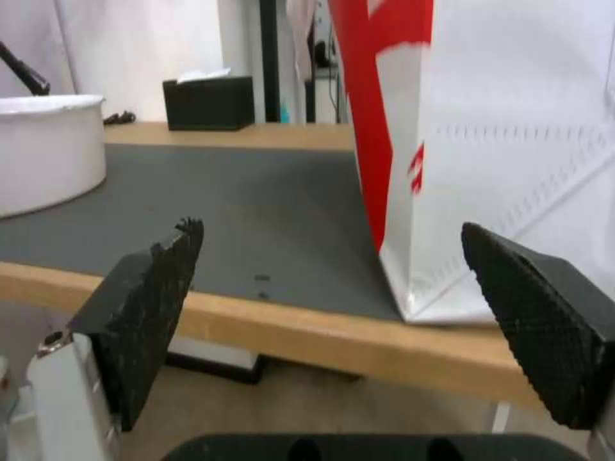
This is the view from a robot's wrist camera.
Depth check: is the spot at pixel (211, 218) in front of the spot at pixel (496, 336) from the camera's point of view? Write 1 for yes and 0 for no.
0
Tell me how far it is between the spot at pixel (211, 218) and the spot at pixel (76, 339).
I'd say 0.327 metres.
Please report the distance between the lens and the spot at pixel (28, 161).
It's 0.377 metres away.
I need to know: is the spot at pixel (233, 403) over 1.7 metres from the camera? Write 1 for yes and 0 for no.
0
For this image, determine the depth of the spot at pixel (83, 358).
I'd estimate 0.070 metres.
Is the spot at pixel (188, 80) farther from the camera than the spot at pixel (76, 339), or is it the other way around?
I'd go with the spot at pixel (188, 80).
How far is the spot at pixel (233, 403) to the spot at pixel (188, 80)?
About 0.867 metres.
